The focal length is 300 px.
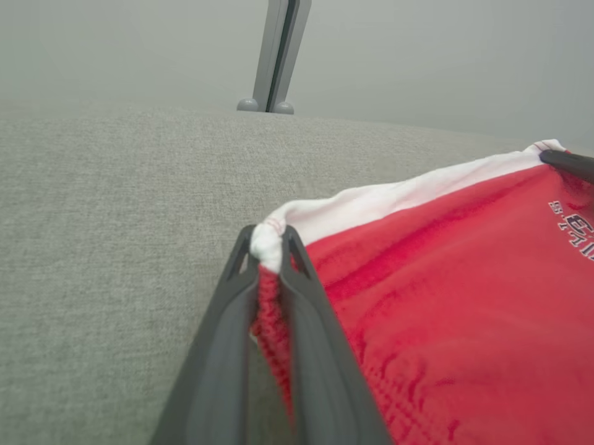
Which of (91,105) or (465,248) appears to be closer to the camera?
(465,248)

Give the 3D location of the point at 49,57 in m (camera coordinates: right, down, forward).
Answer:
(-0.374, -0.250, 0.413)

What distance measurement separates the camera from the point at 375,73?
1.838 ft

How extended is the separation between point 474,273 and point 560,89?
0.791m

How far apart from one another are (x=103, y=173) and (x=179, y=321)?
0.100 metres

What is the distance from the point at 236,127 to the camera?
230 mm

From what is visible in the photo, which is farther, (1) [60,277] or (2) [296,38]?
(2) [296,38]

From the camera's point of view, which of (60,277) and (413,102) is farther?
(413,102)

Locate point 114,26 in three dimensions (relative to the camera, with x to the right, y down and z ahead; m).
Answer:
(-0.265, -0.286, 0.405)

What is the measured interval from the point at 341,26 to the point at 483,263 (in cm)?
47.6

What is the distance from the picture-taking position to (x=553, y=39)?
58.1cm

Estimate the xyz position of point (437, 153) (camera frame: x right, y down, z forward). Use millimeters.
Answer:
(126, -62, 278)

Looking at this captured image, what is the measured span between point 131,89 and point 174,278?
0.488m

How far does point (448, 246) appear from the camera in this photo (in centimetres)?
15.7

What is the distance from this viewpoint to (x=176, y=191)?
16.0cm

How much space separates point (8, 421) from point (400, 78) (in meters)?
0.662

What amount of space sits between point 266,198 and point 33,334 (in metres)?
0.118

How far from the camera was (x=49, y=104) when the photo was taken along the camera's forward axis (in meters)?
0.197

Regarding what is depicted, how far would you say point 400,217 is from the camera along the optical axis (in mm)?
155

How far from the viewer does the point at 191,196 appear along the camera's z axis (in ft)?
0.523

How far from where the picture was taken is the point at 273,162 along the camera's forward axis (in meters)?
0.203

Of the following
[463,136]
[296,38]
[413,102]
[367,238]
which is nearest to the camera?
[367,238]

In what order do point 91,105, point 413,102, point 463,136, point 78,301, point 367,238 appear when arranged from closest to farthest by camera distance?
point 78,301
point 367,238
point 91,105
point 463,136
point 413,102
